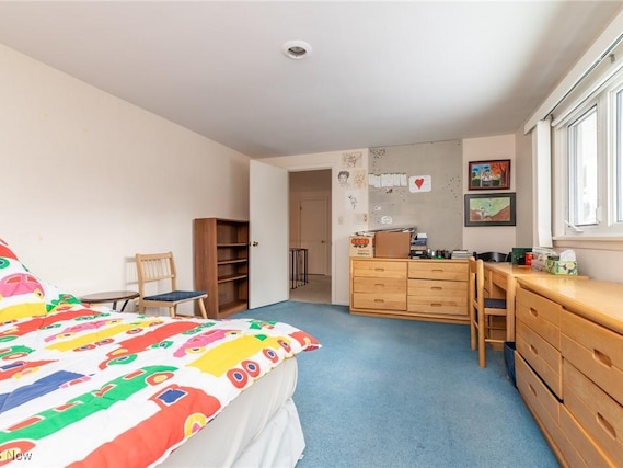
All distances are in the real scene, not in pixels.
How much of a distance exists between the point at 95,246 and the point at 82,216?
259 millimetres

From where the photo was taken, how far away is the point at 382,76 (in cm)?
228

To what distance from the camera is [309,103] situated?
278cm

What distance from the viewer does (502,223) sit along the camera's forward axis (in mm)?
3624

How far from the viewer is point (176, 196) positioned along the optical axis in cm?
344

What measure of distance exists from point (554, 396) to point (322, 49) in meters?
2.26

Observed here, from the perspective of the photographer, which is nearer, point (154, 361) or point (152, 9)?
point (154, 361)

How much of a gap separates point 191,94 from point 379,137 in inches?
84.9

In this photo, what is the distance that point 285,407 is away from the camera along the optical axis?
1.35m

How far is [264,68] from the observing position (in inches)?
86.9

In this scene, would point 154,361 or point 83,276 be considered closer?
point 154,361

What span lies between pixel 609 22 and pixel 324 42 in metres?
1.59

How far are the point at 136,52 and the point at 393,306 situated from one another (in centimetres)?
339

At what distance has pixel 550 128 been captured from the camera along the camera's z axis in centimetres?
259

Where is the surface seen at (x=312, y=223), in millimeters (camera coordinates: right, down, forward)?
(41, -269, 7448)

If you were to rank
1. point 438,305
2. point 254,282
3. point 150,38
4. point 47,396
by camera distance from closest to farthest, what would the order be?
point 47,396 → point 150,38 → point 438,305 → point 254,282

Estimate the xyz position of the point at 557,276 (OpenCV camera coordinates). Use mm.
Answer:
(1616, 279, 1947)

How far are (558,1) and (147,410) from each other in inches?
95.4

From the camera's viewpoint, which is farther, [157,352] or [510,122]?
[510,122]

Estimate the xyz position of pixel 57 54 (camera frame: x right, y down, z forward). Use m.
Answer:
(-1.71, -1.21, 2.11)

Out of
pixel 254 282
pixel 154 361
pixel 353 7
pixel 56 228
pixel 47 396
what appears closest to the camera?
pixel 47 396

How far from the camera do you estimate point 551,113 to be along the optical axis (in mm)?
2500

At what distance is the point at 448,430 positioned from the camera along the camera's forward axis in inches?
60.8
